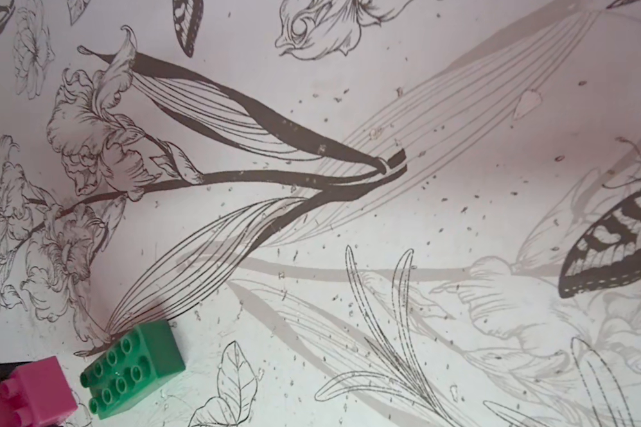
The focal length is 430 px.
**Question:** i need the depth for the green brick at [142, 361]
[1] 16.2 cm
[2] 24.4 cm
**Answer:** [2] 24.4 cm

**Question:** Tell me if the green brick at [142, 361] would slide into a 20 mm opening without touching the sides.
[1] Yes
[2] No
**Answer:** [2] No

